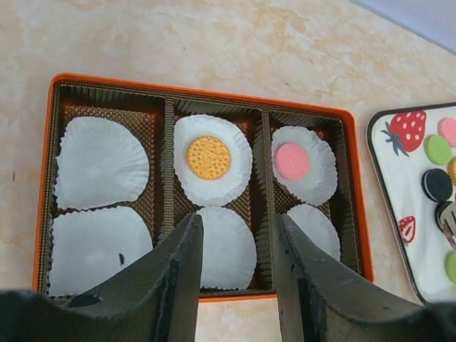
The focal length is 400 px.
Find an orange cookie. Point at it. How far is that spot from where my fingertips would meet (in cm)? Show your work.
Where the fingertips would meet: pixel (237, 223), depth ≈ 14.9 cm
Orange cookie: pixel (209, 158), depth ≈ 42.8 cm
Forward = object depth - fingertip depth = 42.8 - 14.9 = 27.9 cm
Right of the fingertips ≈ -2.9 cm
Down from the fingertips ≈ -3.3 cm
Distance = sqrt(forward^2 + right^2 + down^2) = sqrt(27.9^2 + (-2.9)^2 + (-3.3)^2) = 28.2 cm
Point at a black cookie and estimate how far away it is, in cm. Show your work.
Position in the image: (436, 183)
Edges: (437, 169), (437, 202)
Size in pixels = 202 - 169 = 33 px
Real size ≈ 4.7 cm
Depth = focal length * real size / size in pixels = 400 * 4.7 / 33 = 57.0 cm
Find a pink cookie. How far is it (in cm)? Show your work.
Position in the image: (293, 162)
Edges: (291, 143), (291, 180)
Size in pixels = 180 - 143 = 37 px
Real size ≈ 4.4 cm
Depth = focal length * real size / size in pixels = 400 * 4.4 / 37 = 47.6 cm
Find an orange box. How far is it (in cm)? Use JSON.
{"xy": [46, 180], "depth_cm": 33.7}
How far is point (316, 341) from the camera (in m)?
0.066
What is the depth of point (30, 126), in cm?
38.2
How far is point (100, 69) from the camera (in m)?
0.422
